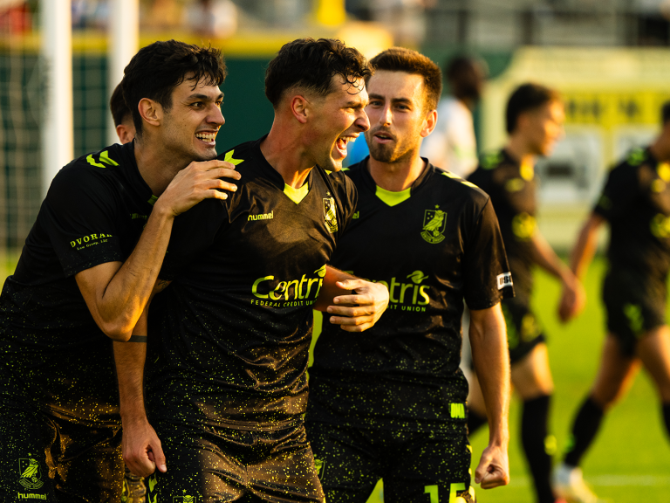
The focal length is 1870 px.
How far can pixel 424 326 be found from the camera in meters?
7.23

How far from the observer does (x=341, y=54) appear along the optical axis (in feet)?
19.9

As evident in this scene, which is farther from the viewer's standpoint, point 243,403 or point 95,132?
point 95,132

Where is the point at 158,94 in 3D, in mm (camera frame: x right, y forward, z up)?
(-579, 6120, 513)

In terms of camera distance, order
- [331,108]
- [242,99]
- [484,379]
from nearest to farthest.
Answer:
[331,108]
[484,379]
[242,99]

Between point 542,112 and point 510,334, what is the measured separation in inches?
63.9

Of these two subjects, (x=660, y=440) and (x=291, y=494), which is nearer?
(x=291, y=494)

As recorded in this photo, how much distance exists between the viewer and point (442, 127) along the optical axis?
1470 centimetres

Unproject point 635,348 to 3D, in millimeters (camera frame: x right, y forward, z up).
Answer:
(1915, 11957, -620)

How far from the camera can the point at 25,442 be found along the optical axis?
642cm

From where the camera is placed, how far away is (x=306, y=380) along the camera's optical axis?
6.58 meters

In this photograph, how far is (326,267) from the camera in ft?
21.7

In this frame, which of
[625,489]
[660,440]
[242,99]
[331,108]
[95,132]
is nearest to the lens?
[331,108]

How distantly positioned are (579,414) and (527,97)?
2.06 meters

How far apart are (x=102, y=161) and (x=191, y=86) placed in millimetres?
415

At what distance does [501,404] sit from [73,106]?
17674 millimetres

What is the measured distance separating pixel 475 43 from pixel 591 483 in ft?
88.5

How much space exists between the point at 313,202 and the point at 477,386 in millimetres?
5740

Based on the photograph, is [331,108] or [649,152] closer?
[331,108]

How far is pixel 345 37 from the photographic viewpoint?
100 feet

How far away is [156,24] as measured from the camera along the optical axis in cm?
3417

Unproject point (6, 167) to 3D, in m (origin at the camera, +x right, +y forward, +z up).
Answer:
(-5.04, 28.65, 1.29)

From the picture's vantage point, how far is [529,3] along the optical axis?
1580 inches
